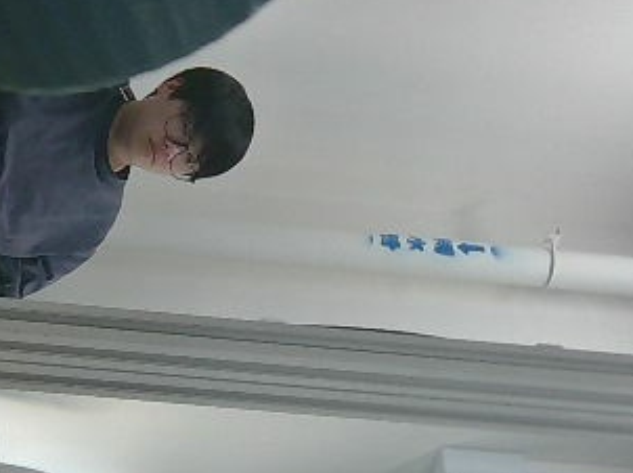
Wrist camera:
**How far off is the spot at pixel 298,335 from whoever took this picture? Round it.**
That's 25 inches.

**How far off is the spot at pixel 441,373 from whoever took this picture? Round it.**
That's 25 inches.

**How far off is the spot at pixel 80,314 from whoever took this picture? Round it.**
That's 24 inches.

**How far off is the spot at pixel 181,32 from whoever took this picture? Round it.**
That's 6 inches.

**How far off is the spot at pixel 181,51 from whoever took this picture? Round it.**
That's 6 inches.

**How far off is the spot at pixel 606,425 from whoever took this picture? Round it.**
That's 26 inches.

